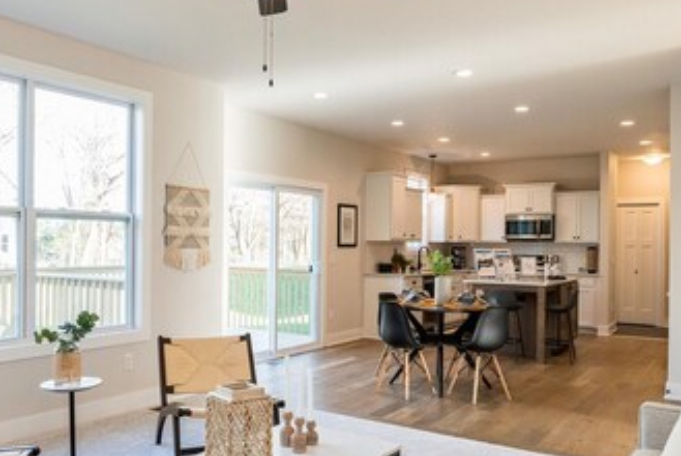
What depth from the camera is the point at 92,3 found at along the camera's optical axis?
11.7ft

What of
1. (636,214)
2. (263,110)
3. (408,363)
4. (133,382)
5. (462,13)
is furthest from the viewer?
(636,214)

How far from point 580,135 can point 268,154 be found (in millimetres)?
4004

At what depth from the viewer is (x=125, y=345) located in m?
4.52

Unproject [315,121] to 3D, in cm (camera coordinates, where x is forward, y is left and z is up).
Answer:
(708, 31, 122)

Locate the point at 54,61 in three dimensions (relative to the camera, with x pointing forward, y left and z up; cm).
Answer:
(412, 197, 114)

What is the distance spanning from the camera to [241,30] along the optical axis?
4037 millimetres

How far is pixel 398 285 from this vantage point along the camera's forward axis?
8311 millimetres

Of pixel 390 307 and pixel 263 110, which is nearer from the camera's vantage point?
pixel 390 307

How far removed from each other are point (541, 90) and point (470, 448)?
11.0 ft

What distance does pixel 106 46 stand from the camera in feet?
14.3

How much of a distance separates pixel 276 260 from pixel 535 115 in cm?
323

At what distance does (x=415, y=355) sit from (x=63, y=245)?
3188 millimetres

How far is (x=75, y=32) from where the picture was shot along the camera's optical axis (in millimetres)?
4069

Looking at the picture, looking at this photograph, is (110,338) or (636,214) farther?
(636,214)

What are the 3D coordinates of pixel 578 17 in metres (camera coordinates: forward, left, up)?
(3.86, -1.44, 1.28)

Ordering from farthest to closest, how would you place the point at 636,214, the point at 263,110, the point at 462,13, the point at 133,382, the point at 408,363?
the point at 636,214 → the point at 263,110 → the point at 408,363 → the point at 133,382 → the point at 462,13

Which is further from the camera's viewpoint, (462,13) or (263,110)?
(263,110)

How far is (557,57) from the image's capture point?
4655 millimetres

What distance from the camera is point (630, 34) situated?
4.16 metres

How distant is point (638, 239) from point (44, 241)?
8.86 metres

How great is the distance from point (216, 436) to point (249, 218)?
15.6 feet

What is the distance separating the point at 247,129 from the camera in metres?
6.44
